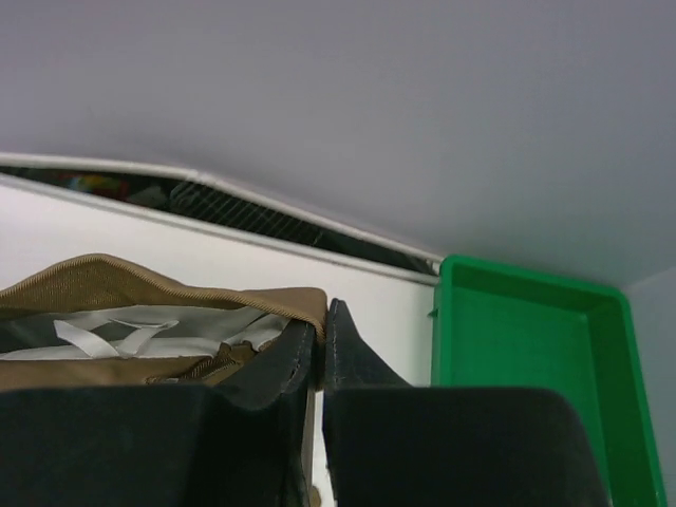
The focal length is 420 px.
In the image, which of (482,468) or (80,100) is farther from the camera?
(80,100)

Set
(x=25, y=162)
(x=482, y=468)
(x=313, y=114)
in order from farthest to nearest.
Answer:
(x=25, y=162) → (x=313, y=114) → (x=482, y=468)

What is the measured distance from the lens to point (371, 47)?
1.013ft

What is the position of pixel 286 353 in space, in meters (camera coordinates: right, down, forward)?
(-0.012, 0.022, 0.096)

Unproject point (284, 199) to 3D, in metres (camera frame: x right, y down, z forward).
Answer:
(-0.071, -0.074, 0.537)

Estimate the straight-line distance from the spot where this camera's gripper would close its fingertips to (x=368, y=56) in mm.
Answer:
242

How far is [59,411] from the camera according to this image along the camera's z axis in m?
0.03

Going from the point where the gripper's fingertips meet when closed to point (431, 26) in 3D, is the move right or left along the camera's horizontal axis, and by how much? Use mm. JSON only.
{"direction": "right", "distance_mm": 68}

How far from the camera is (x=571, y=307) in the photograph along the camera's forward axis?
1.817 ft

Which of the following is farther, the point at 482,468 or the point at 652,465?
the point at 652,465

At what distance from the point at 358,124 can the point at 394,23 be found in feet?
0.35

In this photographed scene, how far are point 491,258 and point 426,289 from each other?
10.0 centimetres

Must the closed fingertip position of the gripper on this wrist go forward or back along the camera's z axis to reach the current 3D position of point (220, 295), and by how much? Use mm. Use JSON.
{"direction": "back", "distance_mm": 27}

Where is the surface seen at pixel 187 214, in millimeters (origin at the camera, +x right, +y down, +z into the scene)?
(-195, -53, 532)

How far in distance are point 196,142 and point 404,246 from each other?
0.946 feet

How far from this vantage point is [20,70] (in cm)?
40.3

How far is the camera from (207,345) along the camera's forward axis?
155 mm

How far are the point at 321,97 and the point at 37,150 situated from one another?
0.39m

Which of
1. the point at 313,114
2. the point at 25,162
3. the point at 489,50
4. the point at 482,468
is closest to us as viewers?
the point at 482,468

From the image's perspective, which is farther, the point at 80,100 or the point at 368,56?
the point at 80,100

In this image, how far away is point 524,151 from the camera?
0.37 meters

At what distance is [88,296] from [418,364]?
16.20 inches

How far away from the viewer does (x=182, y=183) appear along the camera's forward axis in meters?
0.55

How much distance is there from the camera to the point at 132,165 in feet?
1.73

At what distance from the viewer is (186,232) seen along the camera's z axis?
0.51m

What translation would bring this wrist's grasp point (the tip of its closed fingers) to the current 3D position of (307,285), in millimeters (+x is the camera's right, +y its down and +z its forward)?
(-34, 16, 357)

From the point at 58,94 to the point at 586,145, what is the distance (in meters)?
0.51
